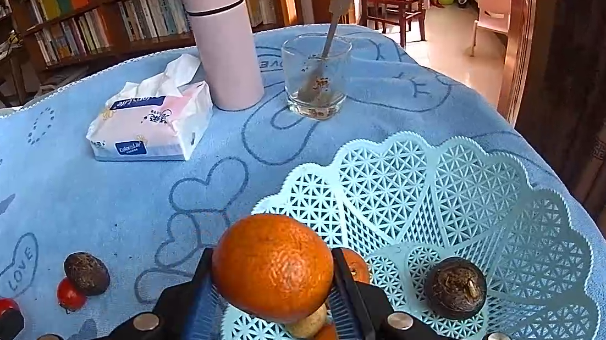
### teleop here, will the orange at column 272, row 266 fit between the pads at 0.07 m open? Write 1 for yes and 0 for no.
1

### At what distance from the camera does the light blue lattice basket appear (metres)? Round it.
0.23 m or so.

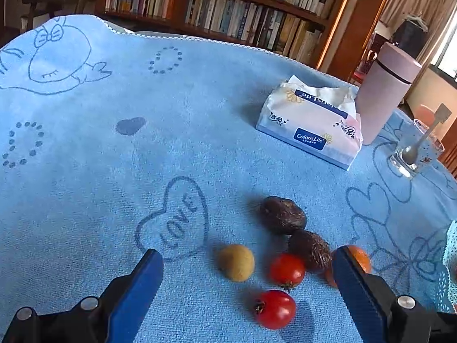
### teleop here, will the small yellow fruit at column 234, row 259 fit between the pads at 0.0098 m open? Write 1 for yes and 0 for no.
0

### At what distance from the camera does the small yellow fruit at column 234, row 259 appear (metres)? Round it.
0.17 m or so.

